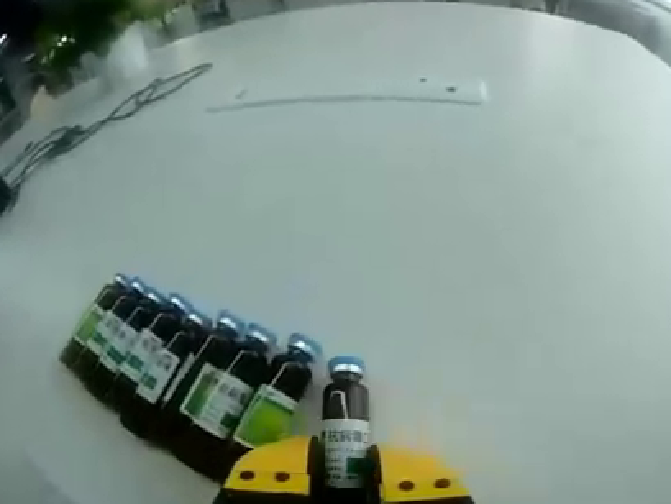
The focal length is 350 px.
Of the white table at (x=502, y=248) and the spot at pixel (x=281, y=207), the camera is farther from the spot at pixel (x=281, y=207).
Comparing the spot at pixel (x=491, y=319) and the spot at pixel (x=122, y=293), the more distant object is the spot at pixel (x=122, y=293).
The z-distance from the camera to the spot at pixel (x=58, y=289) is 21.5 cm.
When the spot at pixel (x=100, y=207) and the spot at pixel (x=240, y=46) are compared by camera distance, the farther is the spot at pixel (x=240, y=46).
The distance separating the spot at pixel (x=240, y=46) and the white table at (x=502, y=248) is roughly 62.8 cm.
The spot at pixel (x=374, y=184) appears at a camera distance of 21.5 cm.
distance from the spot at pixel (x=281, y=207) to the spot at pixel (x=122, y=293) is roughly 11.1 cm
